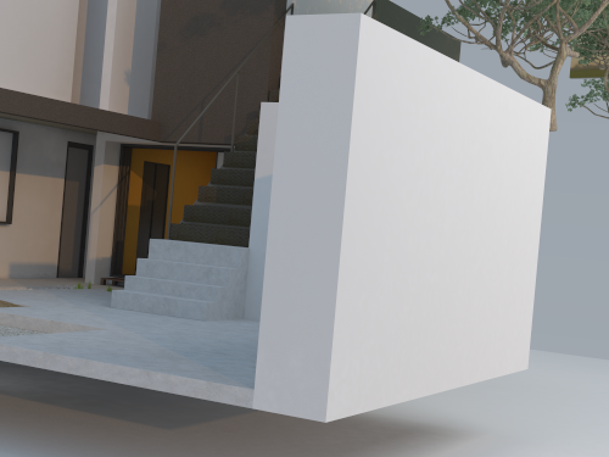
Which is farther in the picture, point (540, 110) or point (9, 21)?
point (9, 21)

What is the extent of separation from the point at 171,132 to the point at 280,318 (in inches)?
322

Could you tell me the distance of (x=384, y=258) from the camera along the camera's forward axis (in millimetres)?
6803

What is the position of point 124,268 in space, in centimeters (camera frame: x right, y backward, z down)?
(-265, -1570, 59)

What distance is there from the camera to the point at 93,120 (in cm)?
1298

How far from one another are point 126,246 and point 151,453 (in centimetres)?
814

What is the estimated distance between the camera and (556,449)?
966 centimetres

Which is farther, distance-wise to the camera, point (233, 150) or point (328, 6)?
point (328, 6)

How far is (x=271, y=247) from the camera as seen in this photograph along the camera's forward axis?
6430mm

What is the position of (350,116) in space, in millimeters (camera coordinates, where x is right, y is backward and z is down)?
(259, -6228, -643)

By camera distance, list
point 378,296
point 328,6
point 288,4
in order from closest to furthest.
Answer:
point 378,296, point 288,4, point 328,6

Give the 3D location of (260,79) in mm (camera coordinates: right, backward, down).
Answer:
(-564, -13602, -1876)

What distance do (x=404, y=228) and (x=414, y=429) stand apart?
3400mm

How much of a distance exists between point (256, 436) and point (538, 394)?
17.6ft

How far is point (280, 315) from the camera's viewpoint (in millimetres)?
6380

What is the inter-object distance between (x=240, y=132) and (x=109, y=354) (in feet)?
21.9

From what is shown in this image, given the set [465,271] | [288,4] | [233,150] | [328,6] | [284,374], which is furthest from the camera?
[328,6]

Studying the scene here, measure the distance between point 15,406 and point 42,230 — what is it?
6.45m

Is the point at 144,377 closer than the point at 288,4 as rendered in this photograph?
Yes

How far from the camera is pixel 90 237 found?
15.1 m

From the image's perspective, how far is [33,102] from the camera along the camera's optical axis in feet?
39.4

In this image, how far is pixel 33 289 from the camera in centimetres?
1316

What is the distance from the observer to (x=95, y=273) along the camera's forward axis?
1508cm
